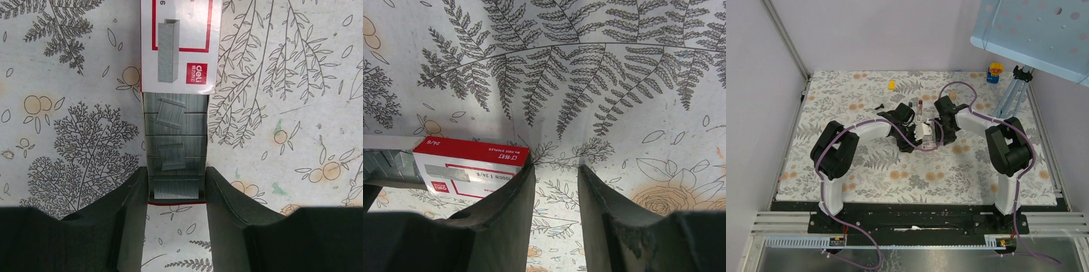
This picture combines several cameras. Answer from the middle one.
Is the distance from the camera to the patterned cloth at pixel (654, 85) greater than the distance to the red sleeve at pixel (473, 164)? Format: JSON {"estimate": false}
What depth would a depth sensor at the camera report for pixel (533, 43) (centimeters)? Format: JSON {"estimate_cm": 11.4}
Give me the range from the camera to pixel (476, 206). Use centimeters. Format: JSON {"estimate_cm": 8.5}
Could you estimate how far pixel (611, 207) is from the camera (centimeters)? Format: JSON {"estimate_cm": 7.9}
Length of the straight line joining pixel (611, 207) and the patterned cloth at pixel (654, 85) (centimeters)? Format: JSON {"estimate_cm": 6.6}
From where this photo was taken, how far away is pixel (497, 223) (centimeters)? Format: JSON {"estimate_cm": 6.4}
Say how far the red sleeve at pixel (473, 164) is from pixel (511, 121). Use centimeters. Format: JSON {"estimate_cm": 3.3}
